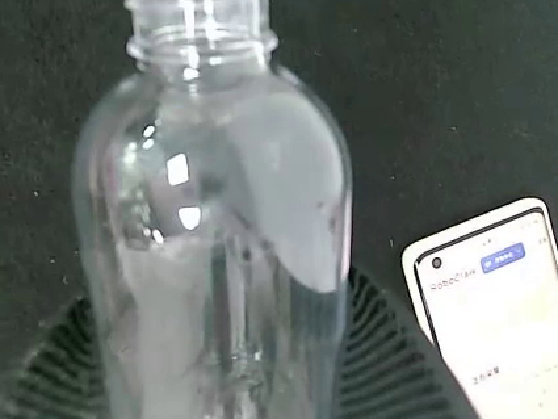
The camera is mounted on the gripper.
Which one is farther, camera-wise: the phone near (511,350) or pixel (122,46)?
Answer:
Looks like the phone near (511,350).
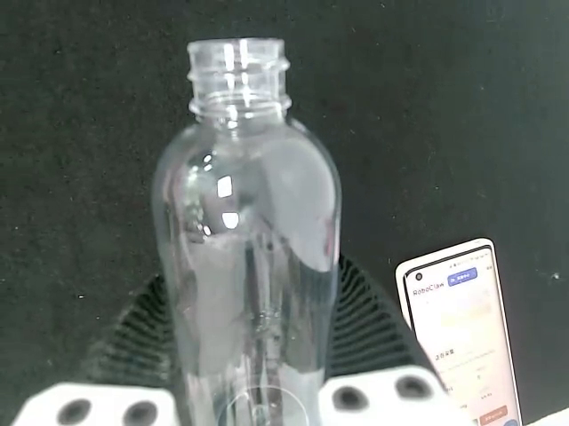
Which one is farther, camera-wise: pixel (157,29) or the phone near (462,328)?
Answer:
Looks like the phone near (462,328).
